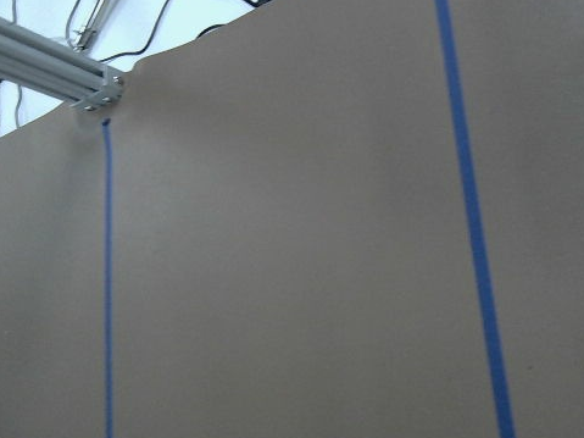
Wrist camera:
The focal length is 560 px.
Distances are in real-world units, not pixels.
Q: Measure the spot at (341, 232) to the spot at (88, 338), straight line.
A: approximately 344 millimetres
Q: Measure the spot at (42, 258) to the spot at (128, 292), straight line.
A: approximately 185 millimetres
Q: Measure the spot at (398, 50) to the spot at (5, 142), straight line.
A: approximately 631 millimetres
